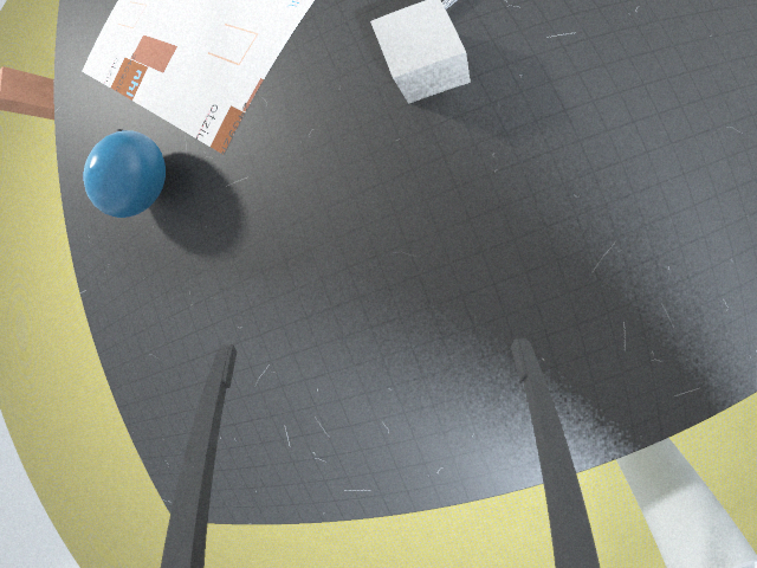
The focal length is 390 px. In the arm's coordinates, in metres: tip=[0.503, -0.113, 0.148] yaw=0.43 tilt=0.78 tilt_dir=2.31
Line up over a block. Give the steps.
Block: at (422, 50)
Where the gripper would land if lowered vertically: (429, 296)
Gap right in the picture ~ 0.007 m
Gap up in the picture ~ 0.140 m
Picture right, in the arm's axes = (cos(yaw), sin(yaw)) = (cos(0.43), sin(0.43)) = (0.909, 0.417)
Picture up, in the arm's axes = (-sin(yaw), cos(yaw)) = (-0.417, 0.909)
Move = gap right * picture right + gap up * picture up = 0.007 * (0.909, 0.417) + 0.140 * (-0.417, 0.909) = (-0.052, 0.130) m
Goal = tip + move = (0.503, -0.113) + (-0.052, 0.130) = (0.451, 0.017) m
Length of the move = sqrt((-0.052)**2 + 0.130**2) = 0.140 m
Lined up before the move (within 0.02 m)? 0.140 >= 0.02, so no
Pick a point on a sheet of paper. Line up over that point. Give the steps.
Sheet of paper: at (193, 58)
Where the gripper would land if lowered vertically: (429, 296)
Gap right in the picture ~ -0.200 m
Gap up in the picture ~ 0.205 m
Picture right, in the arm's axes = (cos(yaw), sin(yaw)) = (cos(0.43), sin(0.43)) = (0.909, 0.417)
Picture up, in the arm's axes = (-sin(yaw), cos(yaw)) = (-0.417, 0.909)
Move = gap right * picture right + gap up * picture up = -0.200 * (0.909, 0.417) + 0.205 * (-0.417, 0.909) = (-0.267, 0.103) m
Goal = tip + move = (0.503, -0.113) + (-0.267, 0.103) = (0.236, -0.010) m
Length of the move = sqrt((-0.267)**2 + 0.103**2) = 0.286 m
Lined up before the move (within 0.02 m)? 0.286 >= 0.02, so no
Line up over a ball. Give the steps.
Ball: at (124, 174)
Where the gripper would land if lowered vertically: (429, 296)
Gap right in the picture ~ -0.209 m
Gap up in the picture ~ 0.091 m
Picture right, in the arm's axes = (cos(yaw), sin(yaw)) = (cos(0.43), sin(0.43)) = (0.909, 0.417)
Picture up, in the arm's axes = (-sin(yaw), cos(yaw)) = (-0.417, 0.909)
Move = gap right * picture right + gap up * picture up = -0.209 * (0.909, 0.417) + 0.091 * (-0.417, 0.909) = (-0.228, -0.004) m
Goal = tip + move = (0.503, -0.113) + (-0.228, -0.004) = (0.275, -0.117) m
Length of the move = sqrt((-0.228)**2 + (-0.004)**2) = 0.228 m
Lined up before the move (within 0.02 m)? 0.228 >= 0.02, so no
